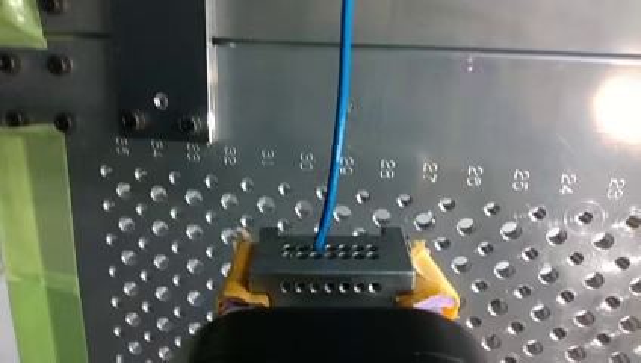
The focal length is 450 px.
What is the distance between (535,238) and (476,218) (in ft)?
0.092

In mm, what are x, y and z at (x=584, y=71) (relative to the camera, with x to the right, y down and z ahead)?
(110, -51, 192)

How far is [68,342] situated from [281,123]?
0.199m

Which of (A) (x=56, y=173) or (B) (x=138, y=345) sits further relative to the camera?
(B) (x=138, y=345)

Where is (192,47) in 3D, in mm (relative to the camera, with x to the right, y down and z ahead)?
(-61, -69, 216)

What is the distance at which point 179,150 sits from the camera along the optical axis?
23.6 centimetres

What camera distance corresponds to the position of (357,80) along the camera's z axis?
0.210 m

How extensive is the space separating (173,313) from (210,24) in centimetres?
16.0

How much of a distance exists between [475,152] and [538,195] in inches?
1.38

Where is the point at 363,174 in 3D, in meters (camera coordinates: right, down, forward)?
(0.020, -0.010, 0.221)

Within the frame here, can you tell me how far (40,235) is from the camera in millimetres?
267

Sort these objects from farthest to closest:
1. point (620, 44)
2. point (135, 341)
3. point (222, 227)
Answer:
point (135, 341)
point (222, 227)
point (620, 44)

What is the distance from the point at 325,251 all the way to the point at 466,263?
12.8 cm

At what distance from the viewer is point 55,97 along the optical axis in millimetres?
241

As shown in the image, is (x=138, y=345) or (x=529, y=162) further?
(x=138, y=345)

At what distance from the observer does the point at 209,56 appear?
0.217 metres

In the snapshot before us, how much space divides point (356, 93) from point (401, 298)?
0.124 meters

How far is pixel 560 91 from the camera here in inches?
7.70

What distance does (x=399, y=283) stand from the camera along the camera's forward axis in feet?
0.361

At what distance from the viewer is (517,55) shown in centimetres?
19.5

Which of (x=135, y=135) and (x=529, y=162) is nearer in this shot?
(x=529, y=162)

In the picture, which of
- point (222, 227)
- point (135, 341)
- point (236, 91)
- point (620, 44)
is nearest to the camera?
point (620, 44)

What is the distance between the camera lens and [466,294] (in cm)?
22.7
